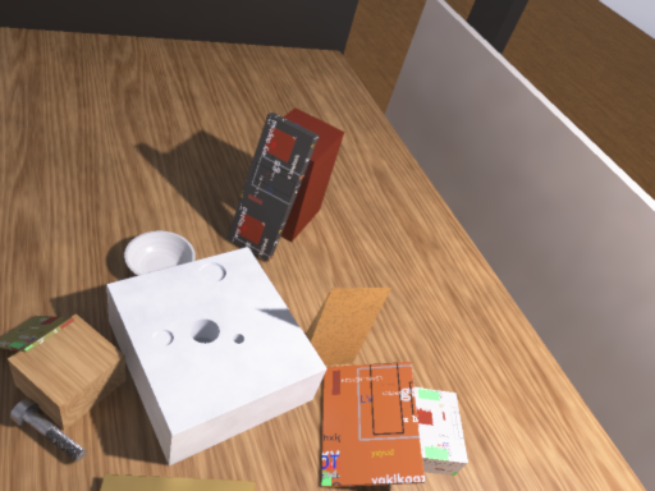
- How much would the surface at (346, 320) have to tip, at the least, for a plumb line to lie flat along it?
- roughly 0°
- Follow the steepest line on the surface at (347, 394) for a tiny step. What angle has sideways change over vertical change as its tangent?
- roughly 68°
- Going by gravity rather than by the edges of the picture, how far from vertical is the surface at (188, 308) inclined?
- roughly 90°
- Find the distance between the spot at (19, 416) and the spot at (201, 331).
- roughly 7 inches
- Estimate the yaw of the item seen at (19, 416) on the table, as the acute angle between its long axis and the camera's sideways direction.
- roughly 30°
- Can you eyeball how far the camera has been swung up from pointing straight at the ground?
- roughly 47°
